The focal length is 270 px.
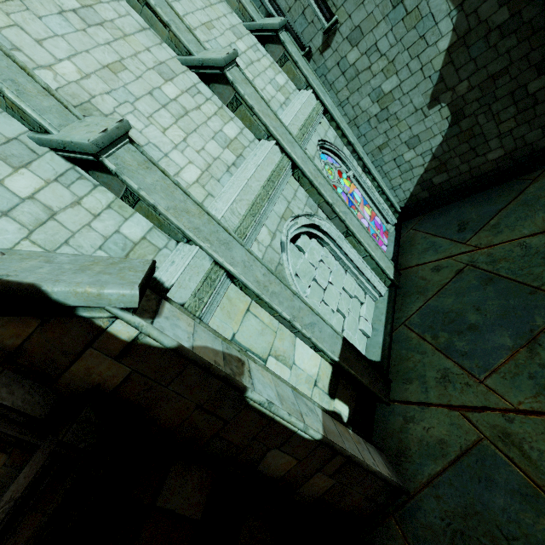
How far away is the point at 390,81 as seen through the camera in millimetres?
7492

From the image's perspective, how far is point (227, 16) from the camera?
271 inches

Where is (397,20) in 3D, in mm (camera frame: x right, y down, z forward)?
(3033, -6138, 6625)

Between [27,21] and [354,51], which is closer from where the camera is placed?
[27,21]

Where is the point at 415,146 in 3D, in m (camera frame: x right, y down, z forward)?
(4.39, -3.85, 8.34)

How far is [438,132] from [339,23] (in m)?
3.99

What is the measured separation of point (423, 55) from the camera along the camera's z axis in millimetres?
6891

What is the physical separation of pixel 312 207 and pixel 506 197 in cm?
551

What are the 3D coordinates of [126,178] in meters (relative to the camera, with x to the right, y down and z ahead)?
(-1.84, -1.19, 3.43)

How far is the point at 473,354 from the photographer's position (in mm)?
5598

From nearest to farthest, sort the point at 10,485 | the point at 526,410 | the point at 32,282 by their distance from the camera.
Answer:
the point at 32,282, the point at 10,485, the point at 526,410

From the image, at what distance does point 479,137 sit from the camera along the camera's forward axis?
759cm

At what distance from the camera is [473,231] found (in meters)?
7.57

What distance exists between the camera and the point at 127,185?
11.4ft

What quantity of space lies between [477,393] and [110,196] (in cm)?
708

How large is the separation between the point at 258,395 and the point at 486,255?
268 inches

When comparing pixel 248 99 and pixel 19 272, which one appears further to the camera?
pixel 248 99

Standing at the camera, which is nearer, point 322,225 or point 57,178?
point 57,178

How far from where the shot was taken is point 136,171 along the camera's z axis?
3582mm

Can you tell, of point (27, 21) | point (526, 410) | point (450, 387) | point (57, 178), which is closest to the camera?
point (57, 178)

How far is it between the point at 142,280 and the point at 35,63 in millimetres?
3635

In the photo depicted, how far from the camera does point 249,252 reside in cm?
451

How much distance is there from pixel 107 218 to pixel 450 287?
7580mm
